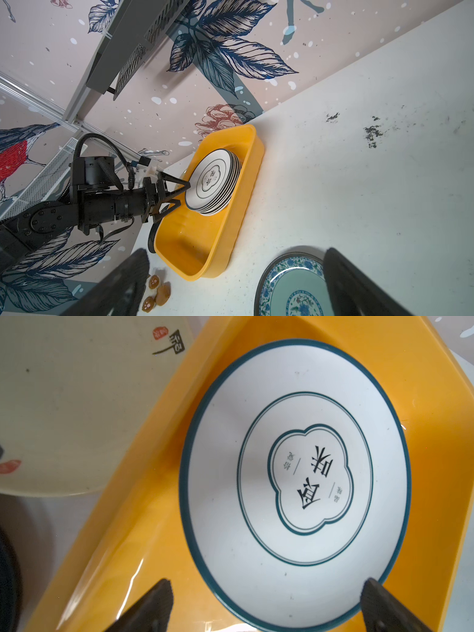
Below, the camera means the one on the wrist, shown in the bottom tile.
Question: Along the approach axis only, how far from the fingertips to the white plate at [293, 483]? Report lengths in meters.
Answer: Close to 0.065m.

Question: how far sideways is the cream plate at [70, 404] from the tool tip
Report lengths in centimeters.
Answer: It comes to 12.1cm left.

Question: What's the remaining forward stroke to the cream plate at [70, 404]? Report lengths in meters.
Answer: 0.072m more.

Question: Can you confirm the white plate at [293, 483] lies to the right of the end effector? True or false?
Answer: True.

